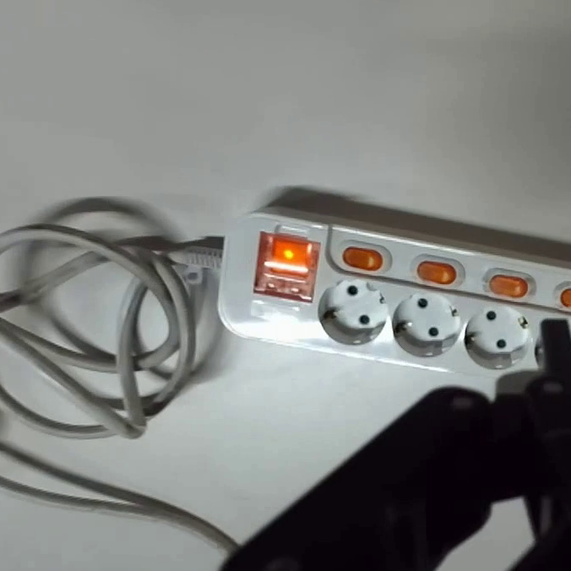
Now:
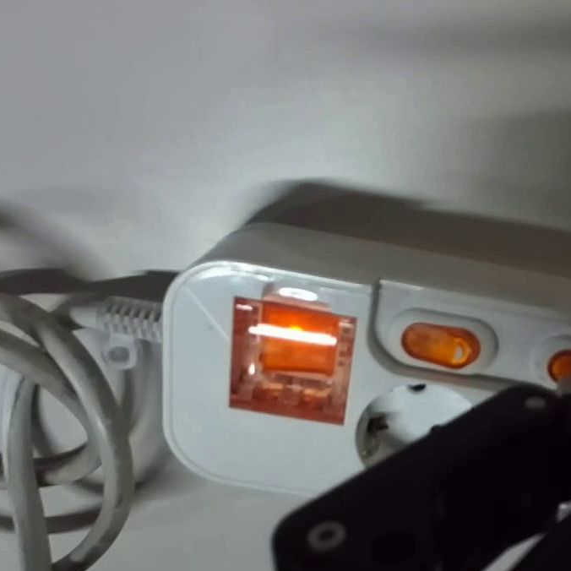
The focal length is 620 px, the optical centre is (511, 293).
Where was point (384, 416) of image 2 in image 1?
[334, 309]
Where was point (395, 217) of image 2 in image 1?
[343, 205]
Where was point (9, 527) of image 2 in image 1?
[105, 404]
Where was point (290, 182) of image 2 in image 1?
[289, 187]
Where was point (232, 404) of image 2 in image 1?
[254, 292]
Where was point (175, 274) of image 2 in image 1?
[223, 238]
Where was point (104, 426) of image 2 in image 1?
[182, 312]
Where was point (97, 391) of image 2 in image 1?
[181, 293]
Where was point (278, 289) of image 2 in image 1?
[282, 227]
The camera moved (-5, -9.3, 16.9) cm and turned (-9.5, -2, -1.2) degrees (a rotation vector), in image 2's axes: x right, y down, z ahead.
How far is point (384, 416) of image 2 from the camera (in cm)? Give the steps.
Match in image 1: (334, 309)
Lens distortion: small
With the camera's turn undone = (334, 309) rotated by (9.5, 2, 1.2) degrees = (356, 202)
Shift in y = 202 - 416 = -214 px
Pixels from centre = 202 - 293 = -91 px
Depth = (focal length · move down - pixels from centre · move ahead) / shift = (620 · (-9.3) - (-91) · 16.9) / (-214) = (-5766 - (-1537.9)) / (-214) = -4228.1 / (-214) = 19.8 cm
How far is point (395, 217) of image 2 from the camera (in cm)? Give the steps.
Match in image 1: (343, 205)
Lens distortion: small
With the camera's turn undone = (343, 205) rotated by (9.5, 2, 1.2) degrees = (363, 94)
Shift in y = 94 - 217 = -123 px
Pixels from centre = 94 - 293 = -199 px
Depth = (focal length · move down - pixels from centre · move ahead) / shift = (620 · (-9.3) - (-199) · 16.9) / (-123) = (-5766 - (-3363.1)) / (-123) = -2402.9 / (-123) = 19.5 cm
